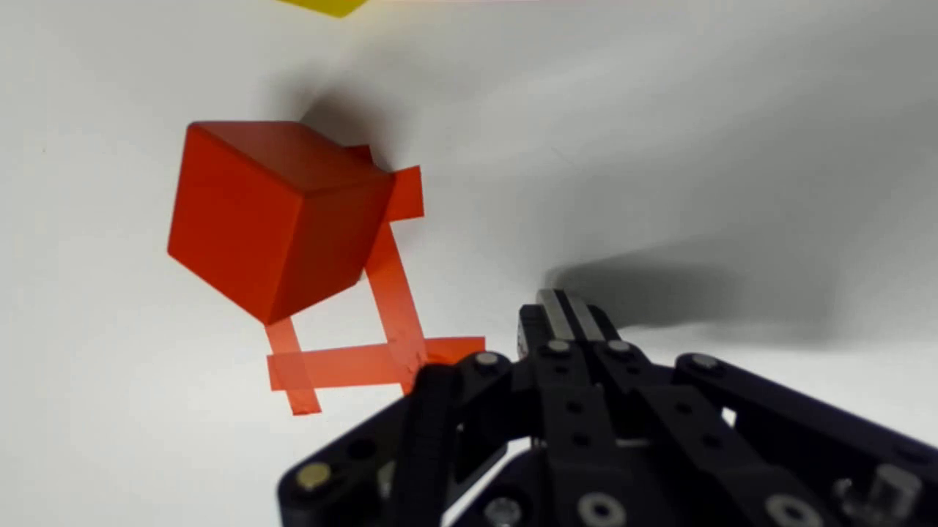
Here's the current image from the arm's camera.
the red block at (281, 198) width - 6.8 centimetres.
